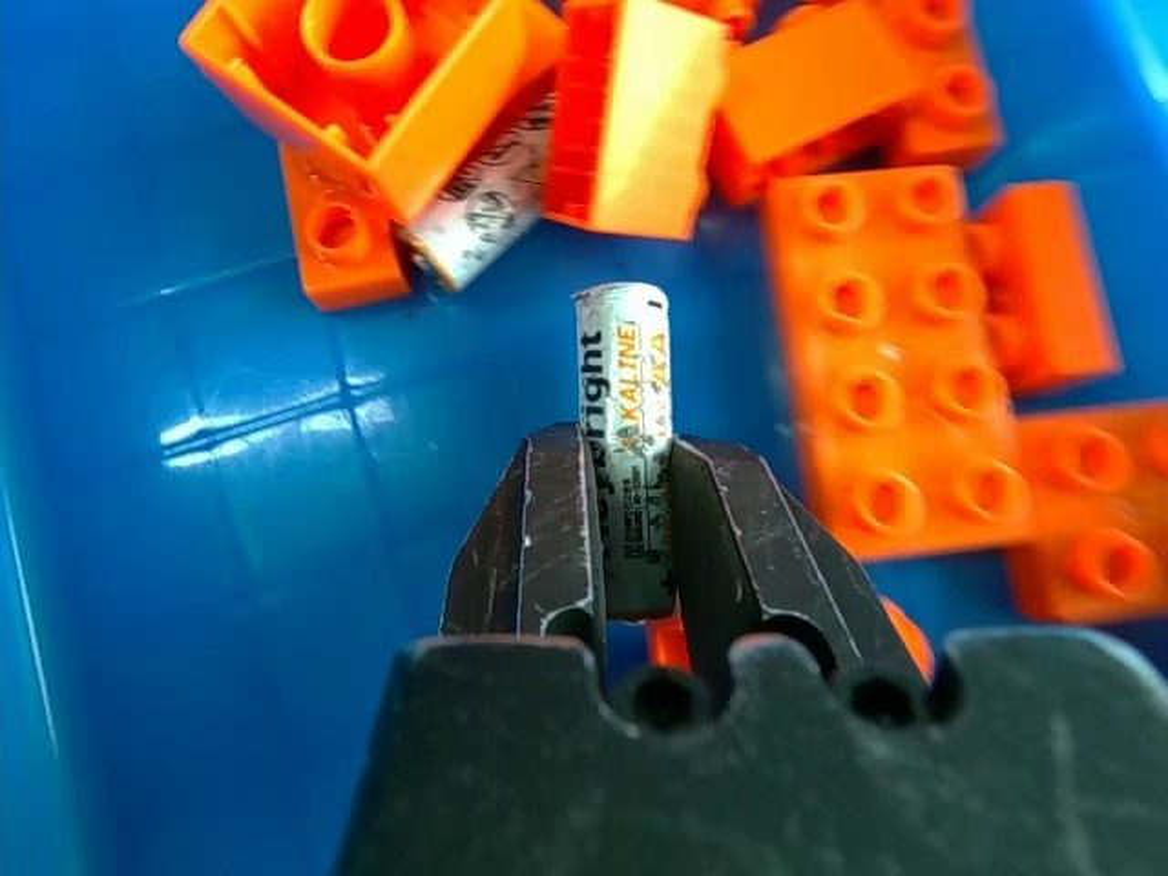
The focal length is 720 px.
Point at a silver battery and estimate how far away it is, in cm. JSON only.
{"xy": [493, 199], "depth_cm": 11.0}
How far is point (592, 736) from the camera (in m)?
0.05
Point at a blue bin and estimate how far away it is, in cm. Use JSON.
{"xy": [249, 479], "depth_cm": 11.4}
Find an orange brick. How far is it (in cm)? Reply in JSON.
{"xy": [902, 402], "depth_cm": 10.3}
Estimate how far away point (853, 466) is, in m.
0.10
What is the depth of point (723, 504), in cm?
8.5
